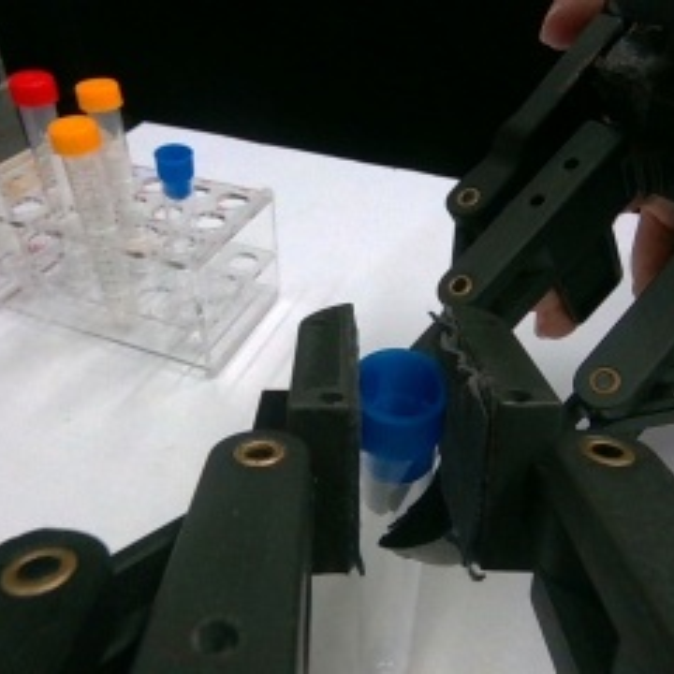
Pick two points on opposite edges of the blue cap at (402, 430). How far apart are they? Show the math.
Physical span ≈ 2.1 cm
Edges: (402, 349), (402, 481)
Span in pixels = 481 - 349 = 132 px
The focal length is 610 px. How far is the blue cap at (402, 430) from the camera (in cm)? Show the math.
Distance = focal length * physical span / span in pixels = 610 * 2.1 / 132 = 9.7 cm
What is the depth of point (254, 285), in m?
0.36
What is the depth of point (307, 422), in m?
0.08
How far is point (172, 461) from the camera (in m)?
0.28
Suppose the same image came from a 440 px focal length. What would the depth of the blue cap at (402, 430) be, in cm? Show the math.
Distance = focal length * physical span / span in pixels = 440 * 2.1 / 132 = 7.0 cm
